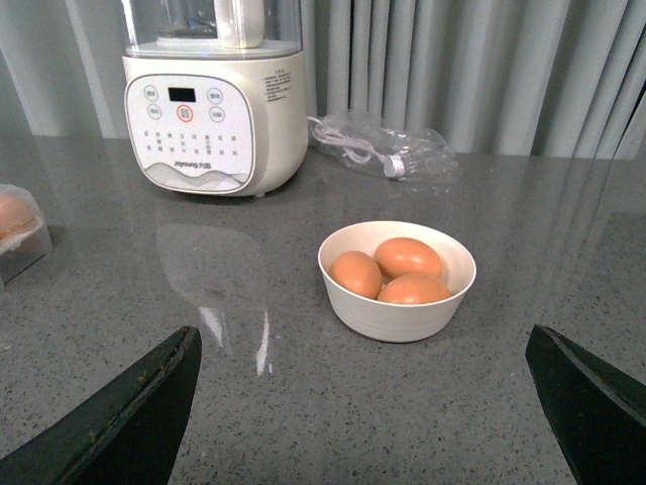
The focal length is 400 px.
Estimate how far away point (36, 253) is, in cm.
38.7
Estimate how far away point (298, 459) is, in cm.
21.8
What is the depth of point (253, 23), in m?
0.41
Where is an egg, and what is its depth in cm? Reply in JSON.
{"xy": [353, 270], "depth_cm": 30.3}
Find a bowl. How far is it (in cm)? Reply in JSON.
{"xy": [387, 322], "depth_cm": 27.4}
